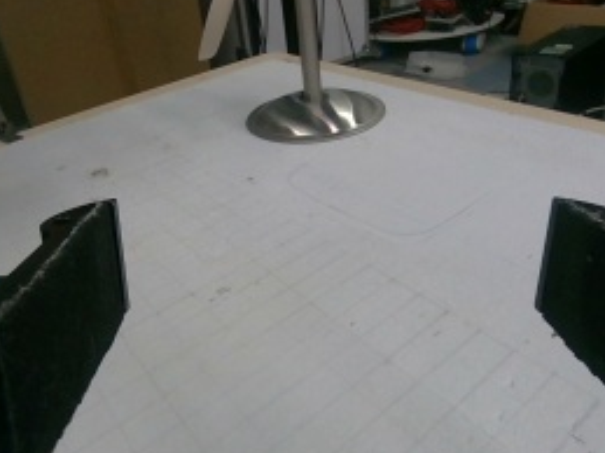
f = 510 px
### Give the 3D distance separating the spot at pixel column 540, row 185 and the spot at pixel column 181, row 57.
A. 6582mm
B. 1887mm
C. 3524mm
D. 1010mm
B.

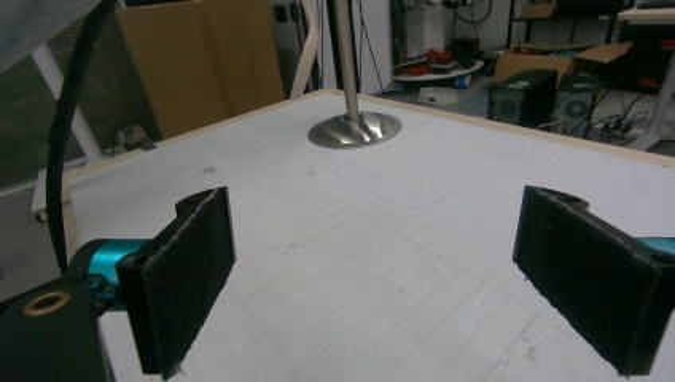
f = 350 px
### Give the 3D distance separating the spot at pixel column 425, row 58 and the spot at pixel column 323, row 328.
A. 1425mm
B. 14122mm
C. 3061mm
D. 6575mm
C.

